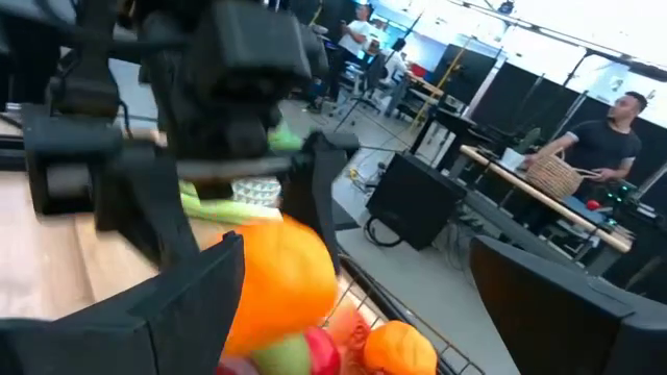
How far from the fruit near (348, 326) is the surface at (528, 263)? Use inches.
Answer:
approx. 13.7 in
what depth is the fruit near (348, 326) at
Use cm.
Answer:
approx. 40.0 cm
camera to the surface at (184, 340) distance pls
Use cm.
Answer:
approx. 7.0 cm
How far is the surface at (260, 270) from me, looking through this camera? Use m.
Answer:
approx. 0.155 m
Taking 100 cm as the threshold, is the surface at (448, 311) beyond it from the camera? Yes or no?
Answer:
yes
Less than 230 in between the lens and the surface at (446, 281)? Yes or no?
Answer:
yes
